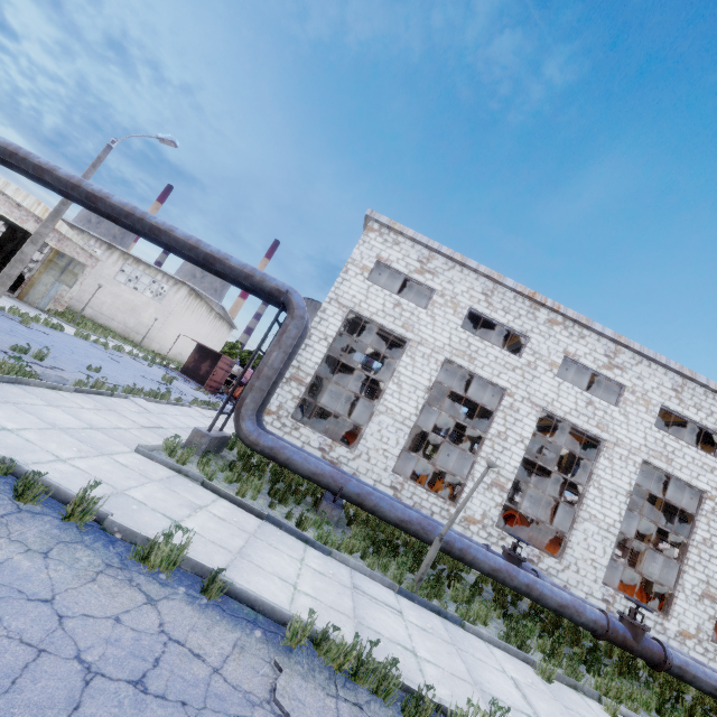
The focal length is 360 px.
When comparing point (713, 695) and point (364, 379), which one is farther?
point (364, 379)

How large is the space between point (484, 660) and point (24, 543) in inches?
276

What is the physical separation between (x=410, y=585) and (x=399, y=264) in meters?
12.1

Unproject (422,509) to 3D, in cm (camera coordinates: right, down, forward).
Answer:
(248, 581, 1381)

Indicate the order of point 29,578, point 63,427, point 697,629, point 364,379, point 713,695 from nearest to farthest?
1. point 29,578
2. point 63,427
3. point 713,695
4. point 697,629
5. point 364,379

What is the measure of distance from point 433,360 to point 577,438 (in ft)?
48.4

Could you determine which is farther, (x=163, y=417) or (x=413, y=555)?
(x=163, y=417)

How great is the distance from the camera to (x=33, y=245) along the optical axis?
14883 mm

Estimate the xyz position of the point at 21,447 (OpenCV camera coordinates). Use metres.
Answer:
(-4.86, 1.29, 5.18)

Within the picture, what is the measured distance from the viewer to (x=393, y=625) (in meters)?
5.75

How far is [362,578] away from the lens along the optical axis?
273 inches

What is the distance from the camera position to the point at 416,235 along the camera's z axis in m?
15.7

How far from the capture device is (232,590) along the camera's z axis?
429 centimetres

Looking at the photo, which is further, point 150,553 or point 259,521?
point 259,521

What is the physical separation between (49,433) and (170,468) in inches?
84.6

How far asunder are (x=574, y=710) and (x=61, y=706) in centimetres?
777

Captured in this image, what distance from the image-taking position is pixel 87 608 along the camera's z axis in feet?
10.2

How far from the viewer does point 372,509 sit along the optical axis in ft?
31.2

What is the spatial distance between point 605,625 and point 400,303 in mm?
12000

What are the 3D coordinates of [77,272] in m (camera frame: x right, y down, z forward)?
(-17.72, -5.41, 22.64)

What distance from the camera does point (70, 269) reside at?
2270 cm

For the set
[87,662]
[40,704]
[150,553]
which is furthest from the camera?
[150,553]

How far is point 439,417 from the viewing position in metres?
31.8
